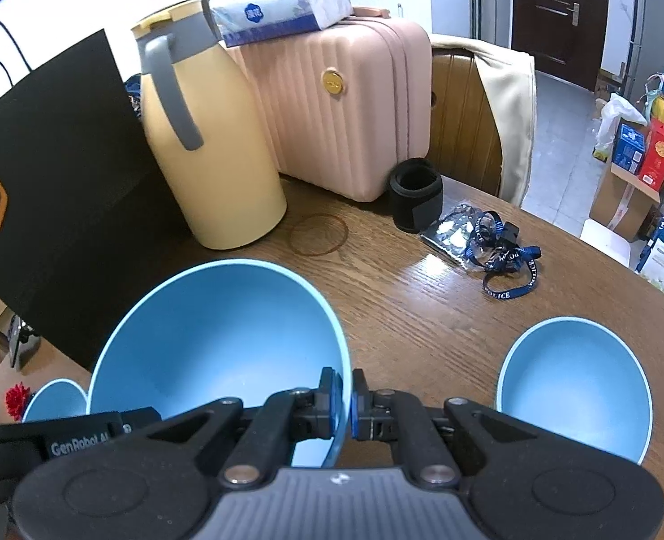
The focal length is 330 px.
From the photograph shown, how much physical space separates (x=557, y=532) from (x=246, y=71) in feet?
1.615

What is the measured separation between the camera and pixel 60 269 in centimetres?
28.2

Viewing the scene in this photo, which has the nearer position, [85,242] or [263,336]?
[263,336]

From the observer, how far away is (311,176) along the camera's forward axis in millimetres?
458

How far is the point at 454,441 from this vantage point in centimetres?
7.4

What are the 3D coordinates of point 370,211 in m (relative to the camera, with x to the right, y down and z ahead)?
(0.051, -0.080, 0.443)

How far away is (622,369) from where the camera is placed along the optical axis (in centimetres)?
19.3

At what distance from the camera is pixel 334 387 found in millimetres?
113

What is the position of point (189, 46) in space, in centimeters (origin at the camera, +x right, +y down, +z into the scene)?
(-14.4, -22.8, 25.8)

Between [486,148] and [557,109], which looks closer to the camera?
[486,148]

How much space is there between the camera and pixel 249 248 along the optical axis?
428 millimetres

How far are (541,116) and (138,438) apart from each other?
3.125m

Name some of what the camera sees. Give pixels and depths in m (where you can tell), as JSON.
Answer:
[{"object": "small bowl", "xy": [56, 400]}, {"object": "yellow jug", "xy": [205, 144], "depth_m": 0.313}, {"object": "black sleeve", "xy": [414, 193], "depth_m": 0.360}, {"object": "pink case", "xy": [341, 108], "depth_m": 0.337}, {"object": "blue lanyard", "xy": [511, 260], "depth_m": 0.336}]

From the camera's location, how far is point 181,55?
25.8 centimetres

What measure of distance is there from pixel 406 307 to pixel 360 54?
26.3 cm

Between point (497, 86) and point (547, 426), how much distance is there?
48.2 centimetres

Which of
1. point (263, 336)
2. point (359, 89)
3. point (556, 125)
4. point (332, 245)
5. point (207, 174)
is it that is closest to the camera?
point (263, 336)

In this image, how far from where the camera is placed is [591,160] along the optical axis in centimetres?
175.2
